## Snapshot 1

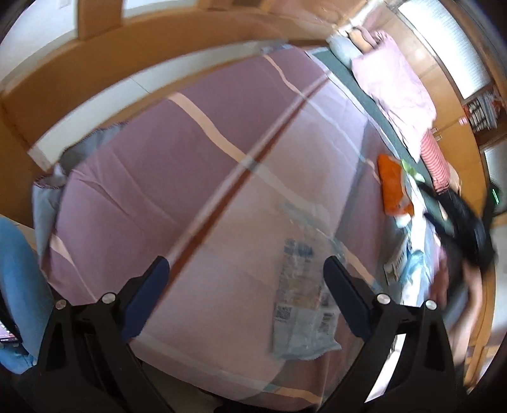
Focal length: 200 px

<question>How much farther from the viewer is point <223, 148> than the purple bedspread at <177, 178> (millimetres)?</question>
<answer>around 31 mm</answer>
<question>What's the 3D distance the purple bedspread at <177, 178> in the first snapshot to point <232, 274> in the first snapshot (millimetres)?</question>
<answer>around 99 mm</answer>
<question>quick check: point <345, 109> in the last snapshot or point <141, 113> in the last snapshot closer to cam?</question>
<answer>point <141, 113> in the last snapshot</answer>
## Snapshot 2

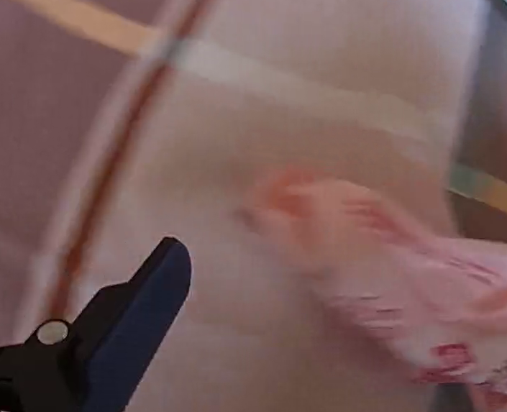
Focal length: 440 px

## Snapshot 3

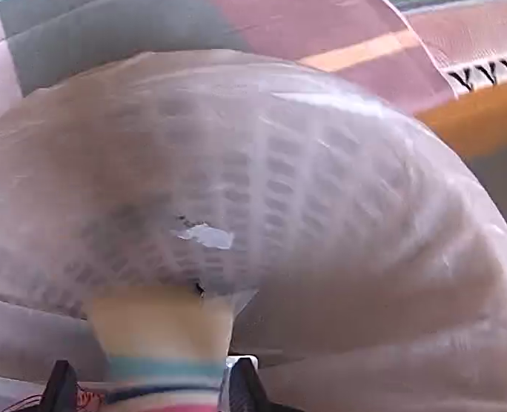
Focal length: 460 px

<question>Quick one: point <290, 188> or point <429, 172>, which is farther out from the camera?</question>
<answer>point <290, 188></answer>
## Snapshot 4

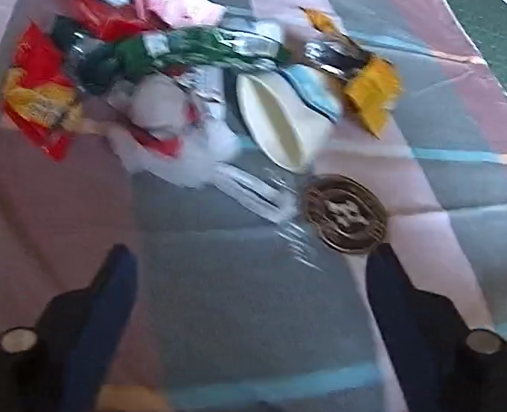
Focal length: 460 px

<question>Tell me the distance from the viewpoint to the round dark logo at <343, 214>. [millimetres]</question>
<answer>around 373 mm</answer>
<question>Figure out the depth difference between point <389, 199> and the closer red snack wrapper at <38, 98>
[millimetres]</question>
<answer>around 112 mm</answer>
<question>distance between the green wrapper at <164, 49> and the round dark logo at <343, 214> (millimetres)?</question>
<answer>around 198 mm</answer>
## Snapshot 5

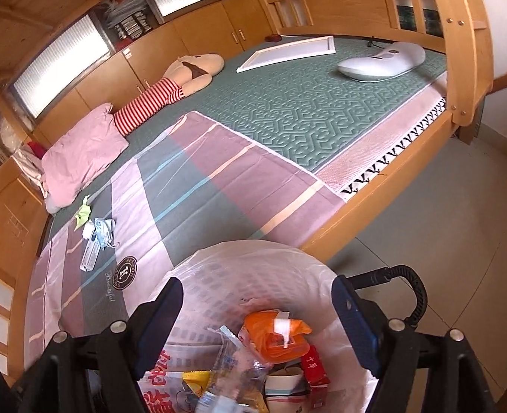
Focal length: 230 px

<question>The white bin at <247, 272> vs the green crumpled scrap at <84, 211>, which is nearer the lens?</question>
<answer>the white bin</answer>
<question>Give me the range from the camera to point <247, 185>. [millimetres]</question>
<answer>around 437 mm</answer>
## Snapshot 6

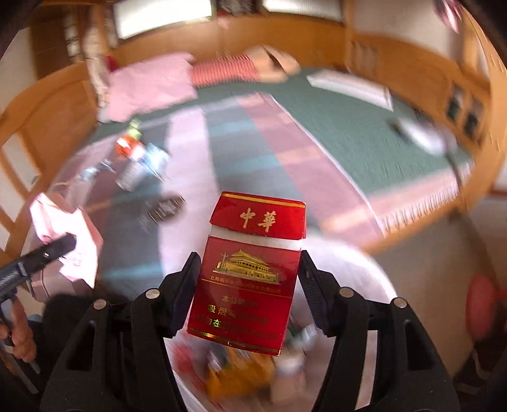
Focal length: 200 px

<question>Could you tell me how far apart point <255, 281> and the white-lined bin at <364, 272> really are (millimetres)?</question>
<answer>around 178 mm</answer>
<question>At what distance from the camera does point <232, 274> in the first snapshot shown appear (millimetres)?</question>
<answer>around 167 mm</answer>
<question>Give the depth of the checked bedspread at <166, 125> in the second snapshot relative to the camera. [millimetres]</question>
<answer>around 173 mm</answer>
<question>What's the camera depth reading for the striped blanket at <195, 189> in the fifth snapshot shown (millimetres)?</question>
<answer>around 494 mm</answer>
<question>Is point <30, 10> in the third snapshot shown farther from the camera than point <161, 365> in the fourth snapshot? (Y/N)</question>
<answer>Y</answer>
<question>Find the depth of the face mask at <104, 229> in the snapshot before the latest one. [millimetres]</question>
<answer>around 504 mm</answer>
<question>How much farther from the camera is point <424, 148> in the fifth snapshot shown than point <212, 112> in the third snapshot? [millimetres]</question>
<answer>198 mm</answer>
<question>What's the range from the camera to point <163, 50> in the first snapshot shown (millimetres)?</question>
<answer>around 150 mm</answer>
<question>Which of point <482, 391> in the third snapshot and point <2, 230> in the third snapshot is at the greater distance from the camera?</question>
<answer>point <2, 230> in the third snapshot</answer>
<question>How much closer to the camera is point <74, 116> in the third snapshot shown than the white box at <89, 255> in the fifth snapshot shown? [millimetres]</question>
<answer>301 mm</answer>
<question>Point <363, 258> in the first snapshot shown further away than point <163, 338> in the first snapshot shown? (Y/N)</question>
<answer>Y</answer>
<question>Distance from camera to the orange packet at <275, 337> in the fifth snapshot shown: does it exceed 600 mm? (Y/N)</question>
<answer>N</answer>
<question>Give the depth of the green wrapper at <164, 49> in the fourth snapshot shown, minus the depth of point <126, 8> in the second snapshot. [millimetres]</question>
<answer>168 mm</answer>
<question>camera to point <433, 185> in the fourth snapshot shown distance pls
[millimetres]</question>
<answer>around 437 mm</answer>
